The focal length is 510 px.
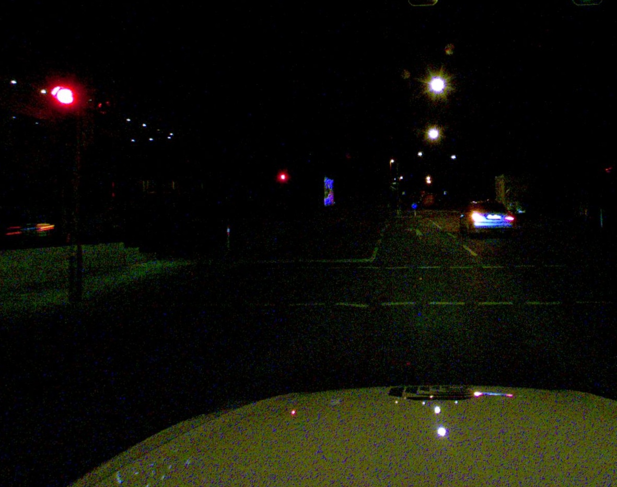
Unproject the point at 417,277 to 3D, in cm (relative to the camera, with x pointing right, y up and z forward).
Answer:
(214, -67, 963)

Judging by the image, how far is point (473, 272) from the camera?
10110mm

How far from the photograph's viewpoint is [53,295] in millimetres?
9029

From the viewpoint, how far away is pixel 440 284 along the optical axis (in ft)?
29.2

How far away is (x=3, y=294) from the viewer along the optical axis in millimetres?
9384

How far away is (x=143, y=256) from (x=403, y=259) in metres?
6.09

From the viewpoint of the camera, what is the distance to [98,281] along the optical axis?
34.1 feet

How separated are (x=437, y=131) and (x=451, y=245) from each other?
109 feet

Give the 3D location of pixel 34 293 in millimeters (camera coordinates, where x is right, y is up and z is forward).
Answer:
(-4119, -726, 9274)

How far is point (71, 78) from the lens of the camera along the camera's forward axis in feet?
33.4

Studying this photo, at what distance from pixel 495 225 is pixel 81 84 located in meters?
13.5

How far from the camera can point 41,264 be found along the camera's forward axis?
10103 mm

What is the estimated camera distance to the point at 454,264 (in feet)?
37.5

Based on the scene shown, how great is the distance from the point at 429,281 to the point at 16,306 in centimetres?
622

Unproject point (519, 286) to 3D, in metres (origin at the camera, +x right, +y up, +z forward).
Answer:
(3.61, -0.77, 8.19)

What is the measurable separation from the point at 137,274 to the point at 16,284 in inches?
78.5

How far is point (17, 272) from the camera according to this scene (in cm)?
965
